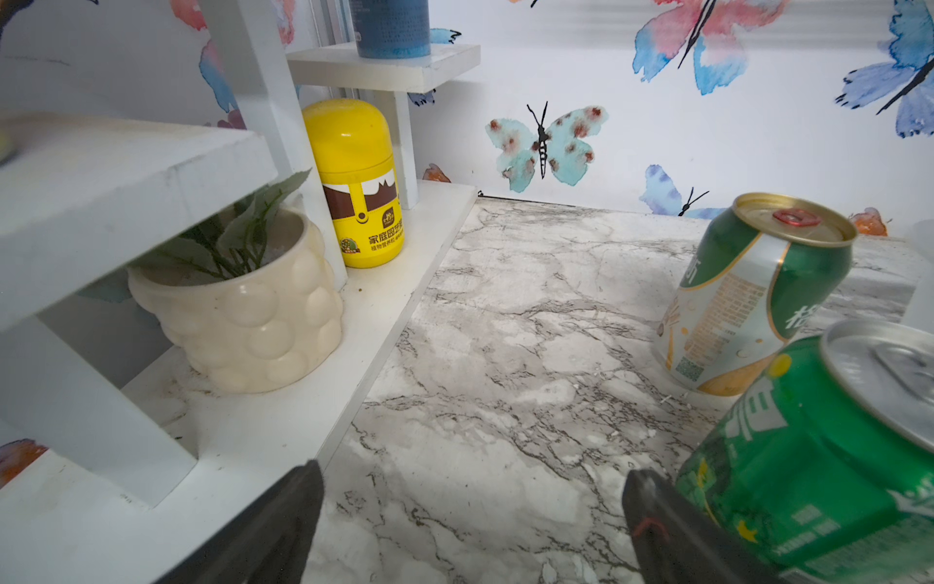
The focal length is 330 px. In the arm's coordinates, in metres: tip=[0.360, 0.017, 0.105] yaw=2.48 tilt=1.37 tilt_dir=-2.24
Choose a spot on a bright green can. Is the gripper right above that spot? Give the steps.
Bright green can: pixel (809, 454)
Spot straight below the gripper: (469, 581)
Gap right in the picture ~ 0.109 m
Gap up in the picture ~ 0.010 m
Picture right, in the arm's axes = (cos(yaw), sin(yaw)) = (cos(2.48), sin(2.48)) = (-0.789, 0.614)
Picture up, in the arm's axes = (-sin(yaw), cos(yaw)) = (-0.614, -0.789)
Move = gap right * picture right + gap up * picture up = 0.109 * (-0.789, 0.614) + 0.010 * (-0.614, -0.789) = (-0.092, 0.059) m
Target = tip + move = (0.360, 0.017) + (-0.092, 0.059) = (0.268, 0.076) m
Length of the move = sqrt((-0.092)**2 + 0.059**2) = 0.109 m
Lined up (within 0.02 m)? 0.109 >= 0.02, so no
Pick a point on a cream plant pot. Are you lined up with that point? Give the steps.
Cream plant pot: pixel (247, 314)
Spot straight below the gripper: (469, 581)
Gap right in the picture ~ -0.117 m
Gap up in the picture ~ 0.087 m
Picture right, in the arm's axes = (cos(yaw), sin(yaw)) = (cos(2.48), sin(2.48)) = (-0.789, 0.614)
Picture up, in the arm's axes = (-sin(yaw), cos(yaw)) = (-0.614, -0.789)
Move = gap right * picture right + gap up * picture up = -0.117 * (-0.789, 0.614) + 0.087 * (-0.614, -0.789) = (0.039, -0.140) m
Target = tip + move = (0.360, 0.017) + (0.039, -0.140) = (0.399, -0.123) m
Length of the move = sqrt(0.039**2 + (-0.140)**2) = 0.145 m
Lined up (within 0.02 m)? 0.145 >= 0.02, so no
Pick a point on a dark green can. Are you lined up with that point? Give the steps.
Dark green can: pixel (747, 293)
Spot straight below the gripper: (469, 581)
Gap right in the picture ~ 0.147 m
Gap up in the picture ~ 0.094 m
Picture right, in the arm's axes = (cos(yaw), sin(yaw)) = (cos(2.48), sin(2.48)) = (-0.789, 0.614)
Picture up, in the arm's axes = (-sin(yaw), cos(yaw)) = (-0.614, -0.789)
Move = gap right * picture right + gap up * picture up = 0.147 * (-0.789, 0.614) + 0.094 * (-0.614, -0.789) = (-0.174, 0.016) m
Target = tip + move = (0.360, 0.017) + (-0.174, 0.016) = (0.186, 0.033) m
Length of the move = sqrt((-0.174)**2 + 0.016**2) = 0.175 m
Lined up (within 0.02 m)? 0.175 >= 0.02, so no
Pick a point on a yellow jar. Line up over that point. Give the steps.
Yellow jar: pixel (356, 181)
Spot straight below the gripper: (469, 581)
Gap right in the picture ~ -0.088 m
Gap up in the picture ~ 0.208 m
Picture right, in the arm's axes = (cos(yaw), sin(yaw)) = (cos(2.48), sin(2.48)) = (-0.789, 0.614)
Picture up, in the arm's axes = (-sin(yaw), cos(yaw)) = (-0.614, -0.789)
Move = gap right * picture right + gap up * picture up = -0.088 * (-0.789, 0.614) + 0.208 * (-0.614, -0.789) = (-0.058, -0.218) m
Target = tip + move = (0.360, 0.017) + (-0.058, -0.218) = (0.302, -0.201) m
Length of the move = sqrt((-0.058)**2 + (-0.218)**2) = 0.226 m
Lined up before moving (within 0.02 m)? 0.226 >= 0.02, so no
